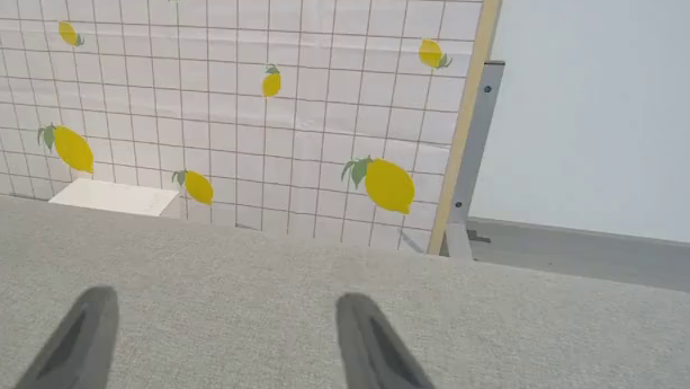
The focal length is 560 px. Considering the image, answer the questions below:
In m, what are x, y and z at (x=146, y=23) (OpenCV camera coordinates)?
(-0.300, -0.265, 0.838)

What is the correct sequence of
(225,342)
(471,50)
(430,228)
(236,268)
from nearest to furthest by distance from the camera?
(225,342), (236,268), (471,50), (430,228)

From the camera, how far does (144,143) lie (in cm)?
92.3

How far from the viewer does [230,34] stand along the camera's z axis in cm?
83.6

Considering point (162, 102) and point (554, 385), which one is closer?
point (554, 385)

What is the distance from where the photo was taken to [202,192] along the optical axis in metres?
0.951

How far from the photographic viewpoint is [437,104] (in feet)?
2.793

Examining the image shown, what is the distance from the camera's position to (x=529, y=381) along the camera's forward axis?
31.9cm

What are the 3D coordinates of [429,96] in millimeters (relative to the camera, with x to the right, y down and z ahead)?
(111, -134, 847)

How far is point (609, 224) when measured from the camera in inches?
38.21

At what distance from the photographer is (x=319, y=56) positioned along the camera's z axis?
0.840m

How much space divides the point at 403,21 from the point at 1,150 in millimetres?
748

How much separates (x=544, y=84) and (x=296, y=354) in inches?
26.84

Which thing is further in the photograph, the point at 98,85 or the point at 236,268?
the point at 98,85

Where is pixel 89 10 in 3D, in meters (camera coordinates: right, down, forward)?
(-0.396, -0.293, 0.838)

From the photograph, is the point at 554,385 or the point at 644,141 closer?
the point at 554,385

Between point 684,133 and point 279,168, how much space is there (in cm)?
56.0

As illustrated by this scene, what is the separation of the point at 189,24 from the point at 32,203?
0.472 meters

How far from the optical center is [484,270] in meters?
0.421

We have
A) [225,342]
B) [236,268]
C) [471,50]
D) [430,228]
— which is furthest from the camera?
[430,228]

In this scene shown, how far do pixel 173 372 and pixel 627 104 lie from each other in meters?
0.791

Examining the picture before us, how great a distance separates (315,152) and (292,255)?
19.77 inches

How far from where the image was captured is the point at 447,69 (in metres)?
0.831
